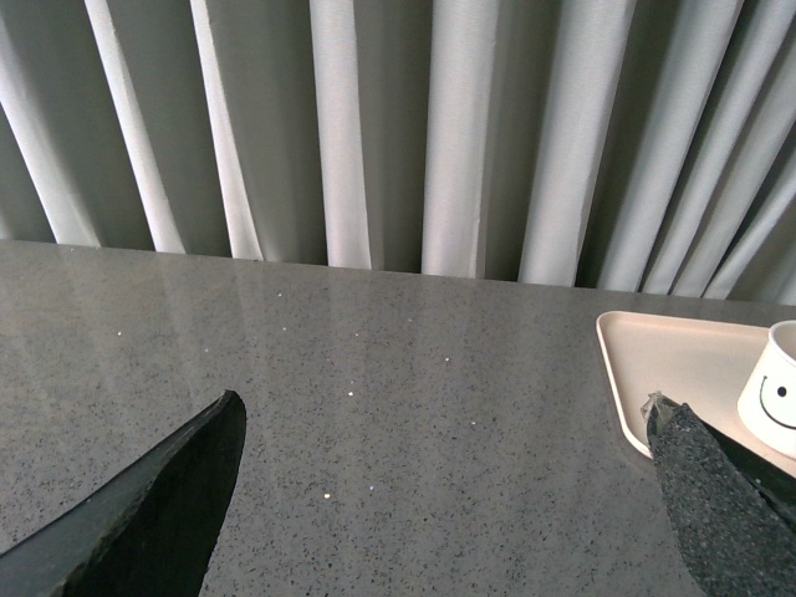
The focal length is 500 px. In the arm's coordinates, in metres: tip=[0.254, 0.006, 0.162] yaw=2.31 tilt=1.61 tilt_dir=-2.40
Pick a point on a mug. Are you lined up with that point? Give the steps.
Mug: at (766, 403)
Where the gripper would land, going straight down: below the image
Error right in the image ~ 0.303 m
Error up in the image ~ 0.242 m
Image right, in the arm's axes = (cos(yaw), sin(yaw)) = (cos(2.31), sin(2.31)) = (-0.674, 0.739)
Image up, in the arm's axes = (-sin(yaw), cos(yaw)) = (-0.739, -0.674)
Move = error right * image right + error up * image up = 0.303 * (-0.674, 0.739) + 0.242 * (-0.739, -0.674) = (-0.383, 0.061) m
Goal = tip + move = (0.254, 0.006) + (-0.383, 0.061) = (-0.129, 0.067) m
Distance to move = sqrt((-0.383)**2 + 0.061**2) = 0.388 m
Lined up (within 0.02 m)? 0.388 >= 0.02, so no
